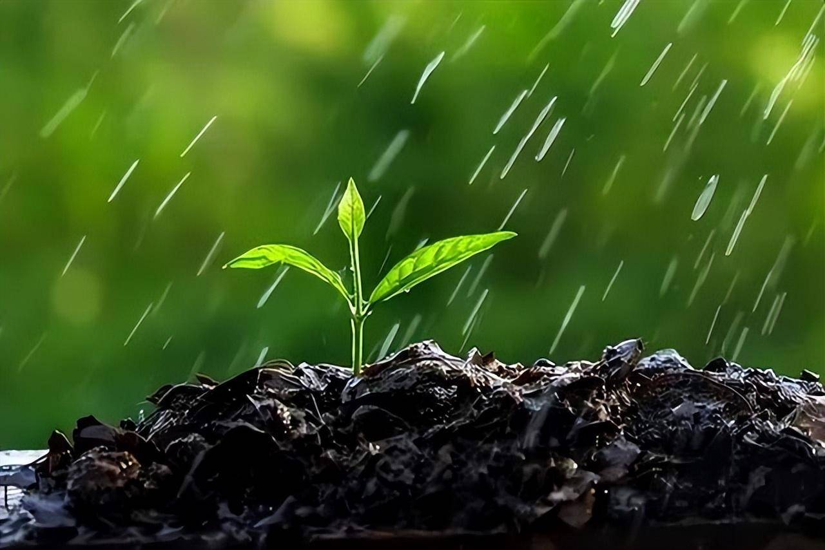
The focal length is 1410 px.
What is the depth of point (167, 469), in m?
0.353
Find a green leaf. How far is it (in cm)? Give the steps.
Position in the image: (434, 262)
Edge pixels: (370, 297), (510, 231)
Span in the image = sqrt((510 - 370)^2 + (297 - 231)^2) = 155 px
Real span: about 4.4 cm
Distance = focal length * real span / span in the image = 1410 * 4.4 / 155 = 40.0 cm
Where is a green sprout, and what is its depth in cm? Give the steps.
Position in the image: (389, 282)
Edge pixels: (223, 267), (513, 235)
Span in the image = sqrt((513 - 223)^2 + (267 - 235)^2) = 292 px
Real span: about 8.3 cm
Distance = focal length * real span / span in the image = 1410 * 8.3 / 292 = 40.1 cm
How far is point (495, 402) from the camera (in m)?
0.362
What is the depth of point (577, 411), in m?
0.363
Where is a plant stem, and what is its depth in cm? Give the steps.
Position in the image: (356, 309)
Edge pixels: (356, 238), (358, 375)
Span in the image = sqrt((358 - 356)^2 + (375 - 238)^2) = 137 px
Real span: about 3.9 cm
Distance = focal length * real span / span in the image = 1410 * 3.9 / 137 = 40.1 cm
